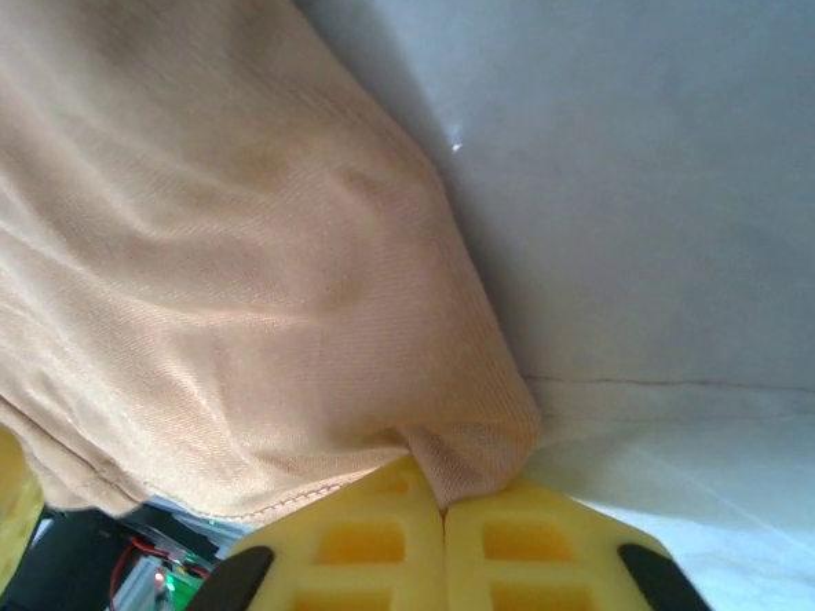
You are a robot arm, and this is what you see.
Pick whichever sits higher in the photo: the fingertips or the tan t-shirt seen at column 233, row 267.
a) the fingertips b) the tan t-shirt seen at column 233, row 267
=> b)
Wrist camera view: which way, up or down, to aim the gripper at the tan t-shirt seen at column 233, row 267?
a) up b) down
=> a)
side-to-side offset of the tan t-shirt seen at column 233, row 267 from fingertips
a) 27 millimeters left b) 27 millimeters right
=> a)
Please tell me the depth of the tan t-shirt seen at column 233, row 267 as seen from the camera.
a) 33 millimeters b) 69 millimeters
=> b)
